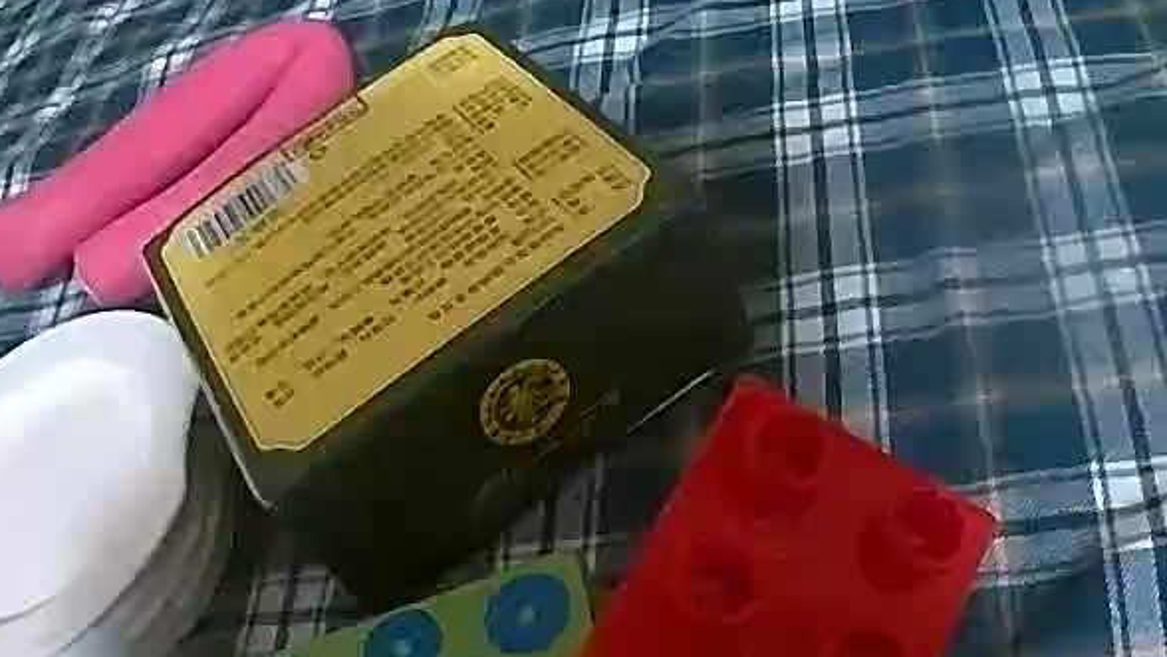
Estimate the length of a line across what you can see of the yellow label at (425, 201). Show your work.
Real span ~ 5.9 cm
Edge pixels: (207, 357), (567, 101)
Apparent span = sqrt((567 - 207)**2 + (357 - 101)**2) = 442 px
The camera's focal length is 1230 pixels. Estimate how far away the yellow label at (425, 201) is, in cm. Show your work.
Distance from the camera = focal length * real span / apparent span = 1230 * 5.9 / 442 = 16.4 cm
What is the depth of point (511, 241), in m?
0.149
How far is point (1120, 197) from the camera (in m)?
0.166
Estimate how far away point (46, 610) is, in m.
0.148
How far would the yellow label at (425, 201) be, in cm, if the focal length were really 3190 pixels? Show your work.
Distance from the camera = focal length * real span / apparent span = 3190 * 5.9 / 442 = 42.6 cm
